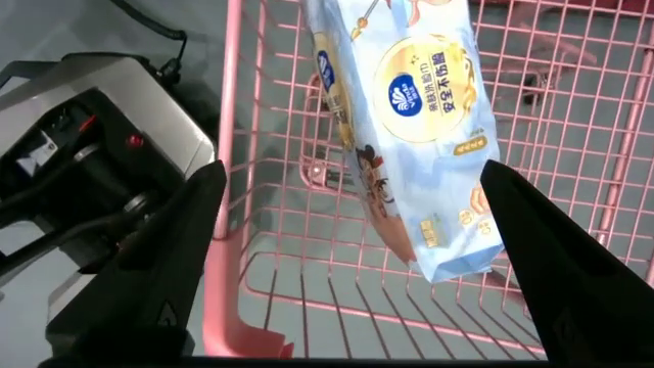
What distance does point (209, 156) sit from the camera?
71.1 centimetres

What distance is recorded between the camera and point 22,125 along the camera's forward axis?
27.14 inches

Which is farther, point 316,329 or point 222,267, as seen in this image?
point 316,329

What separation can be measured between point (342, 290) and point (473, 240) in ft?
2.622

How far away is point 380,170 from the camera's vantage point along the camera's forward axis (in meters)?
0.219

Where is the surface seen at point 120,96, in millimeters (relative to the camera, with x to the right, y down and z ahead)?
(-421, -185, 687)

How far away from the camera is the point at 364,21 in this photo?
204mm

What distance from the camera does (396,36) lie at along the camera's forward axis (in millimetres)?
206

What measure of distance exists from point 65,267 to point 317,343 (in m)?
0.767

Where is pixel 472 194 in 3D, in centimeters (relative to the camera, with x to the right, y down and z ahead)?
(9.6, 0.6, 21.3)

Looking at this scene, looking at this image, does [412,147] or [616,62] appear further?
[616,62]

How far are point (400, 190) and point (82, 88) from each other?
741 mm

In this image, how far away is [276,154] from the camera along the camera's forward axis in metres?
0.897

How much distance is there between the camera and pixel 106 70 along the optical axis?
67.5cm

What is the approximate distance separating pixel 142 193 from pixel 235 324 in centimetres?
65.3

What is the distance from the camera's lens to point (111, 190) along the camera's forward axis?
752mm
